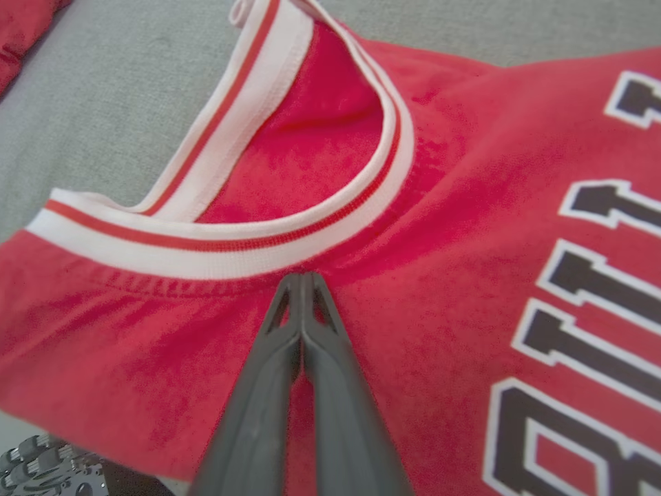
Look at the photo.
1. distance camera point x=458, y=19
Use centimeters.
About 16.7 cm.
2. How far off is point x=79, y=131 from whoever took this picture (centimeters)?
Point x=79, y=131 sits about 22.3 cm away.
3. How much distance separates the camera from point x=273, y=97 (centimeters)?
Somewhere near 14.6 cm.
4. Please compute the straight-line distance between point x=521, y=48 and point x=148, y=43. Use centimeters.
approx 22.6 cm
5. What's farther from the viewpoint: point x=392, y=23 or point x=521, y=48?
It would be point x=392, y=23.
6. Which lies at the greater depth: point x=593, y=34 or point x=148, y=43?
My answer is point x=148, y=43.
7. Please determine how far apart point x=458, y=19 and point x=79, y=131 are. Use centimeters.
~23.8 cm
